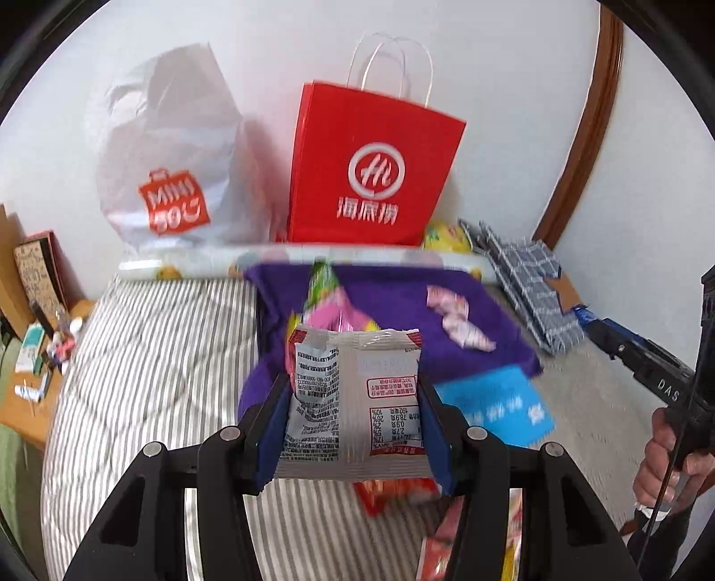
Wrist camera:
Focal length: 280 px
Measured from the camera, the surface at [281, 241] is 17 inches away.
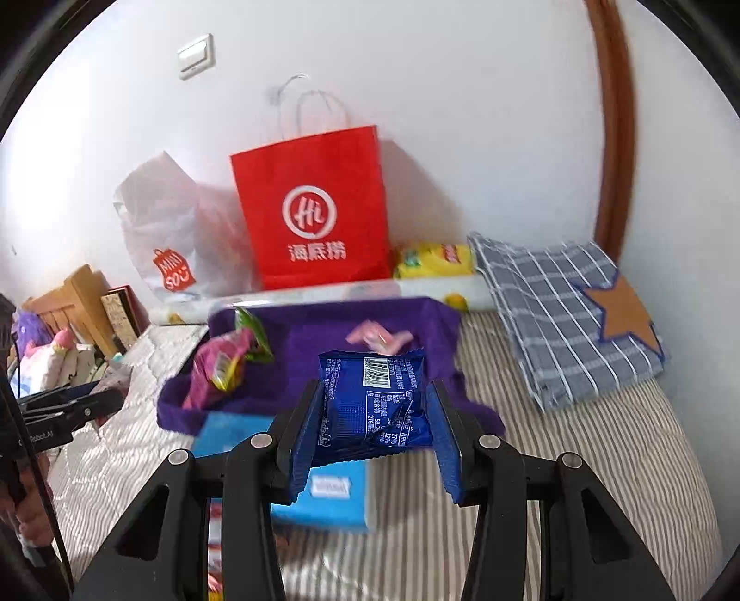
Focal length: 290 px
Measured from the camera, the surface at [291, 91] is 14 inches away.
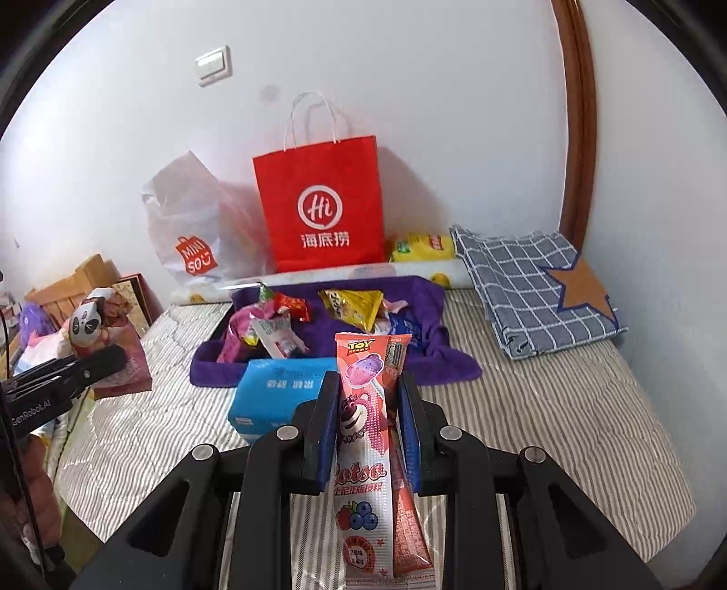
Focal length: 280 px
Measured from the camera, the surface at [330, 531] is 7 inches away.
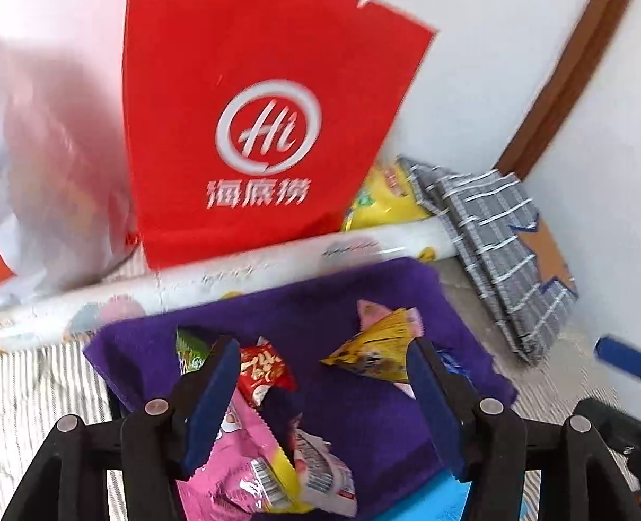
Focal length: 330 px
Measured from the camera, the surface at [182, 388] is 3 inches away.
